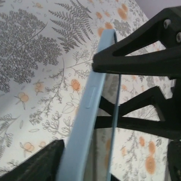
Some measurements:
In this image, the surface at <123, 153> is behind the pale-blue phone case located at <84, 113> by roughly 0.226 meters.
The surface at <39, 23> appears at a camera distance of 0.302 meters.
The depth of the surface at <65, 141> is 0.261 meters.
The distance from the camera to the surface at <52, 111> is 0.265 meters.
The range from the camera to the surface at <159, 24> is 0.123 meters.
The camera is separated from the surface at <79, 27> by 0.361 meters.
The distance of the surface at <79, 27> from the pale-blue phone case located at <84, 113> is about 0.306 meters.
In this image, the depth of the surface at <124, 130> is roughly 0.345 meters.
